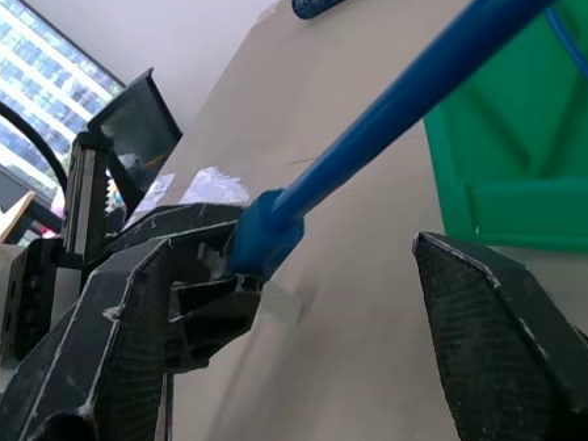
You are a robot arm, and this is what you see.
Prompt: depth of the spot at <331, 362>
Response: ~27.3 centimeters

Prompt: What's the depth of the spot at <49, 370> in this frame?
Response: ~6.0 centimeters

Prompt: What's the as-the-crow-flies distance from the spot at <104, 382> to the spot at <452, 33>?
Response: ~6.1 centimeters

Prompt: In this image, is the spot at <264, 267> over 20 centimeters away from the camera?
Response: No

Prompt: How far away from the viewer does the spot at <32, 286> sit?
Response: ~17.6 centimeters

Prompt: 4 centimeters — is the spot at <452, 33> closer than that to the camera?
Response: No

